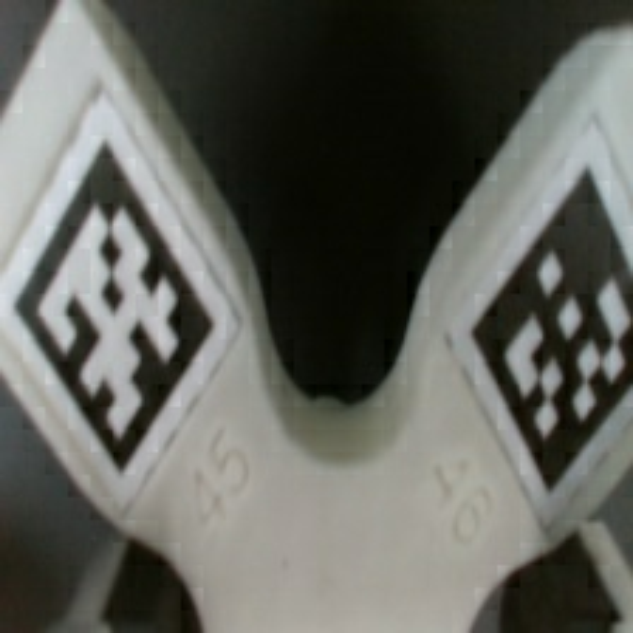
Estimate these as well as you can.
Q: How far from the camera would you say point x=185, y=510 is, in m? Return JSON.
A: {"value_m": 0.067}
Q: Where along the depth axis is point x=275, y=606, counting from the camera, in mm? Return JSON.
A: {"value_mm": 69}
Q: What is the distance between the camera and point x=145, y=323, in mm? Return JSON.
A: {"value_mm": 62}
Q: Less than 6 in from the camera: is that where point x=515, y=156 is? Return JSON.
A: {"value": true}
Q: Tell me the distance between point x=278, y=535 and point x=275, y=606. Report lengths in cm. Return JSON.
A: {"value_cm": 0.7}
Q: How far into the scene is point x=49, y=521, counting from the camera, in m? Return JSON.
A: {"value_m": 0.112}
